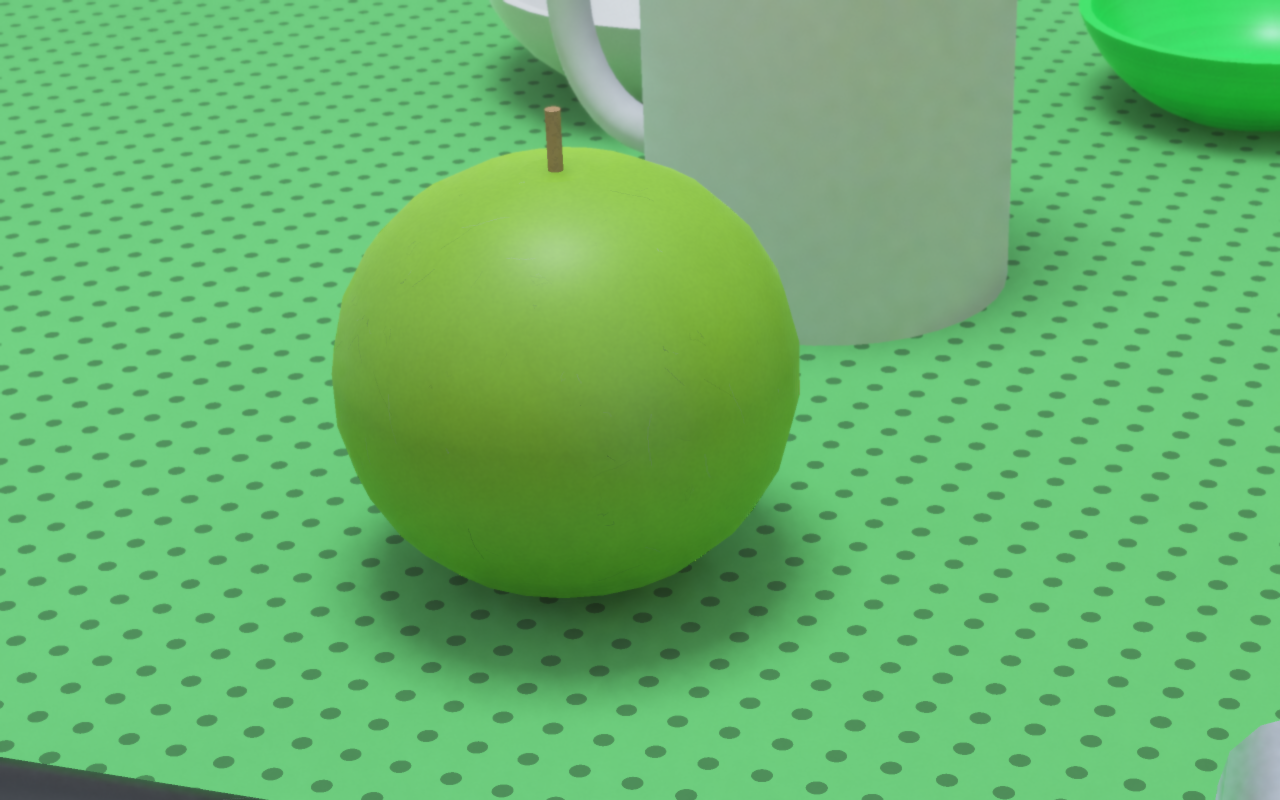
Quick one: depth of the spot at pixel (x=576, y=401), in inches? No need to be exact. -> Estimated at 14 inches.
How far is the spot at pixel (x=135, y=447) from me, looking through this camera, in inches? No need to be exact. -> 18 inches or so.
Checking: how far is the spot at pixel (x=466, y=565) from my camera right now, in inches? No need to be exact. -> I'd estimate 15 inches.
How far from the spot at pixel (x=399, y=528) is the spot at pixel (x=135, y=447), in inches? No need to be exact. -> I'd say 4 inches.
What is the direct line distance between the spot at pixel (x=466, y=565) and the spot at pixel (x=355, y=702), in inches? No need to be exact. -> Around 1 inch.
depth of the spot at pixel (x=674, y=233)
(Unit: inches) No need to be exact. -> Maybe 14 inches.
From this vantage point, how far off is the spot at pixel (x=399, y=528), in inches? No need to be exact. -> It's about 15 inches away.
